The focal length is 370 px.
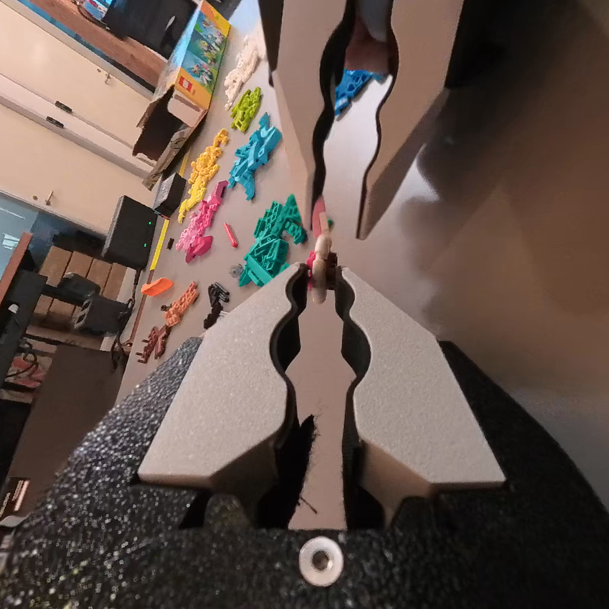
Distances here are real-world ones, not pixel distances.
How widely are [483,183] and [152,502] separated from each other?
0.16m

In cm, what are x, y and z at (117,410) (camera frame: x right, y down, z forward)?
(-3.8, 2.2, 7.7)

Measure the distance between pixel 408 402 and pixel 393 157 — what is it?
104 millimetres

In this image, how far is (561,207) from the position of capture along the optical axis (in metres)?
0.13

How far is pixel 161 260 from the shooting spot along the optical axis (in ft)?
1.69

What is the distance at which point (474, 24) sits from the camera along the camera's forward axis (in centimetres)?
12.9

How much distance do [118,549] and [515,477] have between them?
2.56 inches

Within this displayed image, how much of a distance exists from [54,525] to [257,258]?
0.23 meters

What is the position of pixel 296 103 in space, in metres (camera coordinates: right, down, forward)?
(-0.002, -0.081, 0.148)

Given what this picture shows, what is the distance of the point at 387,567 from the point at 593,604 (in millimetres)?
28

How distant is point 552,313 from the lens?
116 millimetres

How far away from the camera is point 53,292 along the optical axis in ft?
6.13

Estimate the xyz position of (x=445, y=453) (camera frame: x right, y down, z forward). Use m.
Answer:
(0.026, 0.028, 0.067)

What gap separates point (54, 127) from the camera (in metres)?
3.98

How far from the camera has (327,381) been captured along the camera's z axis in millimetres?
185

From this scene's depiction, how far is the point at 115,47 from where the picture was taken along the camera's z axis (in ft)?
10.43

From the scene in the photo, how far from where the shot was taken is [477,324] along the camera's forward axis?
0.14m
